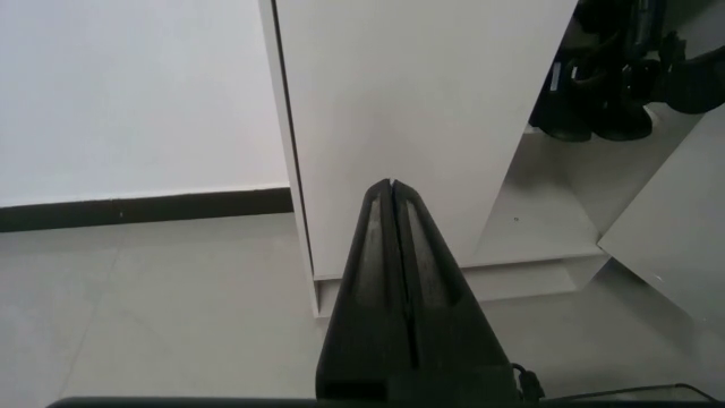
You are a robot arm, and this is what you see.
From the camera, how far is the surface at x=306, y=84 in inches? Round it. Tell me briefly.
I'd estimate 13 inches.
Report the depth value at the surface at x=258, y=375. Measure in inches. Round it. Tell me briefly.
About 24 inches from the camera.
Looking at this photo, what's the depth of the surface at x=486, y=285 in inches? Round it. Tell me briefly.
The camera is 28 inches from the surface at x=486, y=285.
How far does the camera sit from the surface at x=632, y=343 in inches? Round it. Tell me briefly.
Estimated at 26 inches.
how far away is the surface at x=486, y=285 from the surface at x=68, y=187
Measure in inches. Round it. Tell me briefly.
About 33 inches apart.
